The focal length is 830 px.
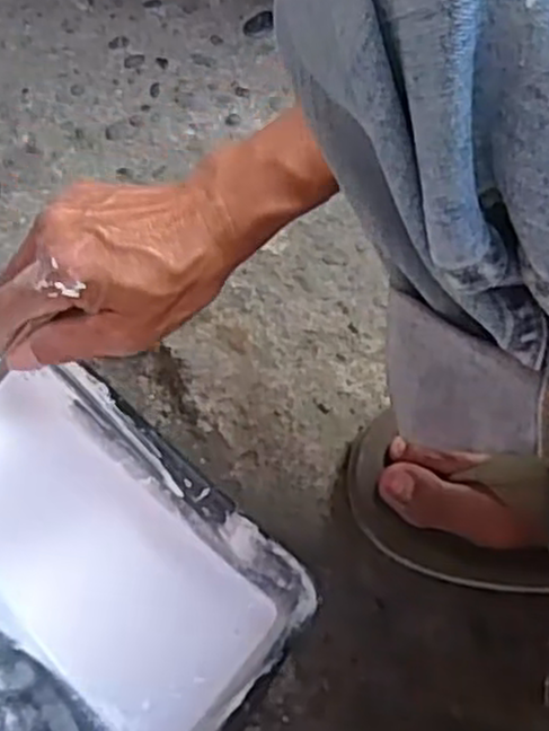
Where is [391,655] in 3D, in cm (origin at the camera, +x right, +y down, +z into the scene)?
(6.0, 14.9, 47.7)

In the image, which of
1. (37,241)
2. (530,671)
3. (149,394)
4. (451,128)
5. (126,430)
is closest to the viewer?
(451,128)

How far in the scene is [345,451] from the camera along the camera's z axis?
20.15 inches

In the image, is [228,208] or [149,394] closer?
[228,208]

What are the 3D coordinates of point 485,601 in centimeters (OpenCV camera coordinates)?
(11.1, 12.3, 48.7)

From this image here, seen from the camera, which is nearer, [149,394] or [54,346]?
[54,346]

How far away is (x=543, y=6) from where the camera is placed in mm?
156

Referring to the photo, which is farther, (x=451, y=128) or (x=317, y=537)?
(x=317, y=537)

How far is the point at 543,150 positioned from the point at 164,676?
12.64 inches

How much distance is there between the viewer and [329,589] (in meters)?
0.48

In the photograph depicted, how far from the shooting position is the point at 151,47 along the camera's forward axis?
61.5 centimetres

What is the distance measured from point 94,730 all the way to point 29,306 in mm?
197

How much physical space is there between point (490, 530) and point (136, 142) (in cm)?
34.0

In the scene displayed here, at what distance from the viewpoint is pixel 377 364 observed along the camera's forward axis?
1.770 feet

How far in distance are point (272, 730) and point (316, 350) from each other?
20.9cm

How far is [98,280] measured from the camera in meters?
0.33

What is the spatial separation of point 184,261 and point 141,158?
25.8 cm

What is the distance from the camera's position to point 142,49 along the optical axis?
2.011 ft

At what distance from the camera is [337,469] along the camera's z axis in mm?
507

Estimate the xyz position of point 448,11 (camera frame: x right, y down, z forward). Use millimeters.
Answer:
(34, -69, 157)

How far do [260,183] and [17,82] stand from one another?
33.1 cm

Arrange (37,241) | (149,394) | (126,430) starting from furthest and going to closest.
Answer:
(149,394) → (126,430) → (37,241)

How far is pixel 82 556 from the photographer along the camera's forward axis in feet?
1.42
